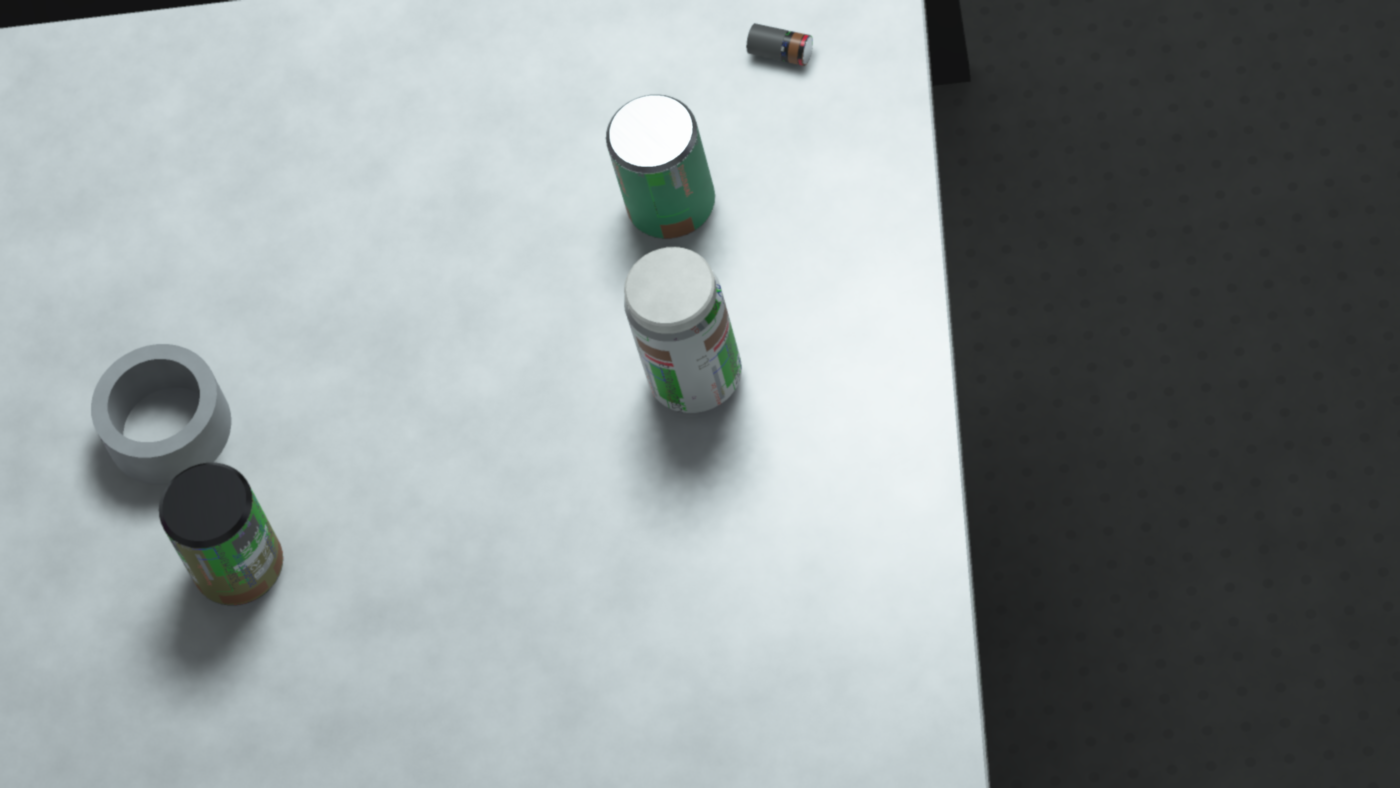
> From the camera, how far is the jar at <682, 330>? Round it. Tell me briefly.
Approximately 3.0 m.
> Depth to the spot at pixel <171, 460>, please. Round it. Tell me briefly.
About 3.2 m from the camera.
> Not the pixel distance, the real one: how far is the jar at <682, 330> from the spot at pixel <247, 537>? Round it. Tell me briefly.
Close to 0.4 m.
> Please report the distance between the lens and the battery at <779, 44>. Round it. Tell me briefly.
Estimated at 3.3 m.
